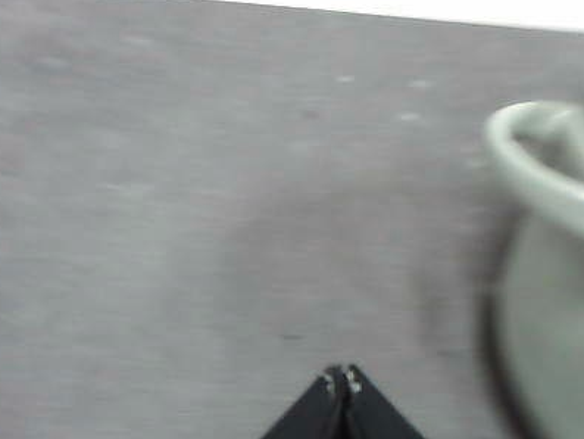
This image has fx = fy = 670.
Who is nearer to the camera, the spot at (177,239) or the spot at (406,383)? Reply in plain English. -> The spot at (177,239) and the spot at (406,383) differ in depth, and the closer of them is the spot at (406,383).
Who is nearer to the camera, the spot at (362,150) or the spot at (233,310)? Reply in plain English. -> The spot at (362,150) and the spot at (233,310) differ in depth, and the closer of them is the spot at (233,310).
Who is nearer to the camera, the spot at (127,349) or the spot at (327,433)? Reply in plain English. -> The spot at (127,349) and the spot at (327,433) differ in depth, and the closer of them is the spot at (327,433).
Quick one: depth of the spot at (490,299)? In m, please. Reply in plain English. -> Along the camera's viewing axis, the spot at (490,299) is 0.329 m out.
